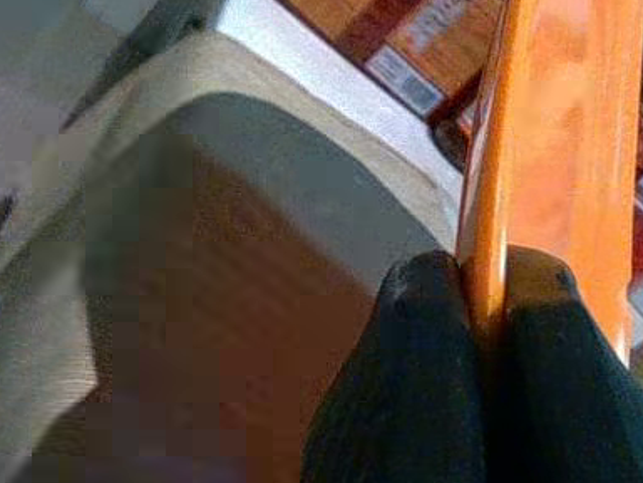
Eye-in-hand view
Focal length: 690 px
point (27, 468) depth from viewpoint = 16 centimetres
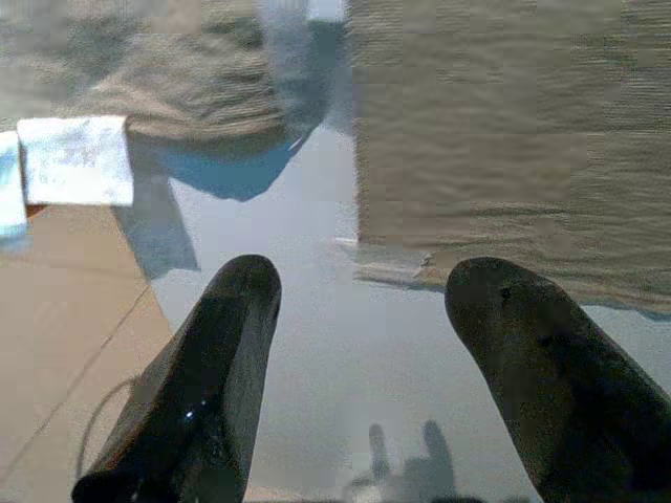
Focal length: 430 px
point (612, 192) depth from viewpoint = 21 centimetres
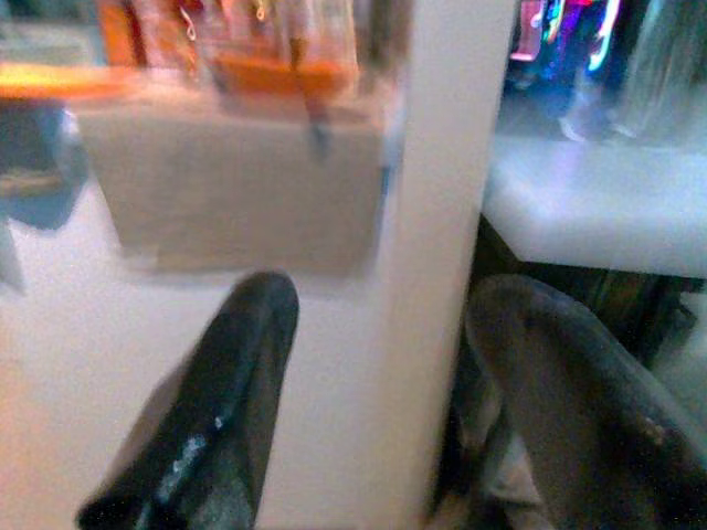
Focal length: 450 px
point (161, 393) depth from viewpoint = 6 centimetres
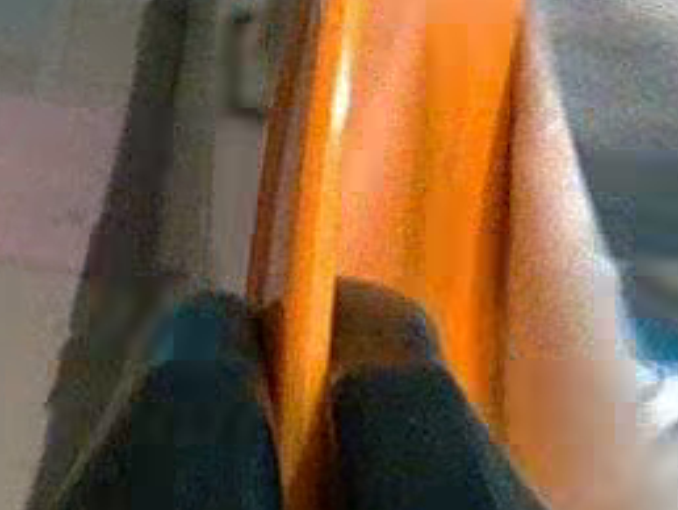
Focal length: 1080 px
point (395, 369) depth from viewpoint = 8 centimetres
